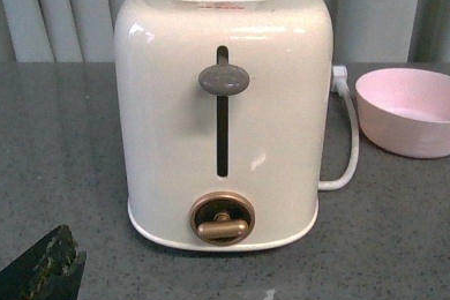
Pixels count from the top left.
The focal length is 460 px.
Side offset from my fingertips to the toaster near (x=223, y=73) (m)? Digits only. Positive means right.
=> -0.007
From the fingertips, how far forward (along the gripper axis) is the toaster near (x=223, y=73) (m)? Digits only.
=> 0.126
